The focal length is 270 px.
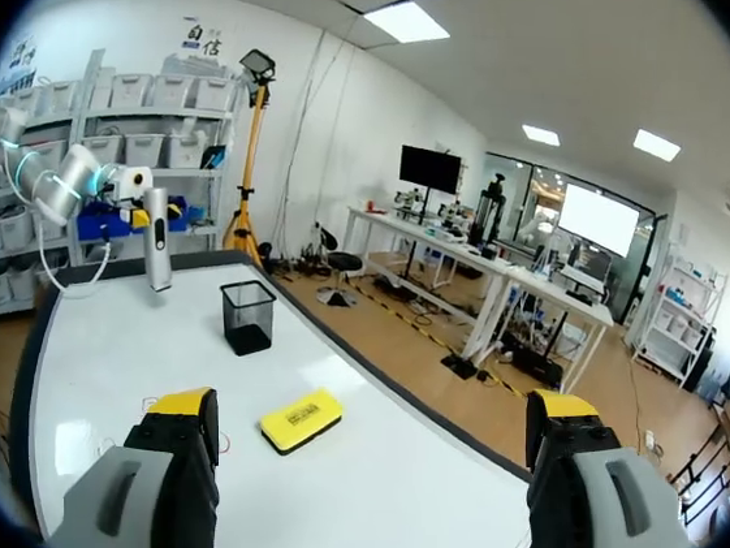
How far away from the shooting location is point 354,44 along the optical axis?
7.540ft

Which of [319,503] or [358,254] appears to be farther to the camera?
[358,254]

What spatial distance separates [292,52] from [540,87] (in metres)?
2.628

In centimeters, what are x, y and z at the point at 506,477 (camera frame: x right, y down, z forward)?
(19.5, 28.2, 26.5)

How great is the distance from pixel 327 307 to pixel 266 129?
1.711 m

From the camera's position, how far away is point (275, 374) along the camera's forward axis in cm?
39.4

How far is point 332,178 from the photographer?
2893 millimetres

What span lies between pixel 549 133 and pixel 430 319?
3543 mm

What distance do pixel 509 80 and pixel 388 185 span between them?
2.124m

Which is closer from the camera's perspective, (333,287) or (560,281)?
(560,281)

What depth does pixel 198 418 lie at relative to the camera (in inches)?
2.55

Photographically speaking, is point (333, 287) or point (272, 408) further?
point (333, 287)

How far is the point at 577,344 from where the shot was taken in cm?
195.5

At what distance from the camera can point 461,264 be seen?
13.312 ft

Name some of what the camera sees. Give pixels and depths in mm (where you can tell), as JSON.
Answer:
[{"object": "mesh cup", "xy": [247, 316]}, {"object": "eraser", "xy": [301, 419], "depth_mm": 297}, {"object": "probe", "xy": [155, 257], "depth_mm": 384}]

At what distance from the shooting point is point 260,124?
2095mm

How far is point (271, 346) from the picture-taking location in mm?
453

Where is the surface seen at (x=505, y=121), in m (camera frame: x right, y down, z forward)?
(2.284, -2.509, 3.567)
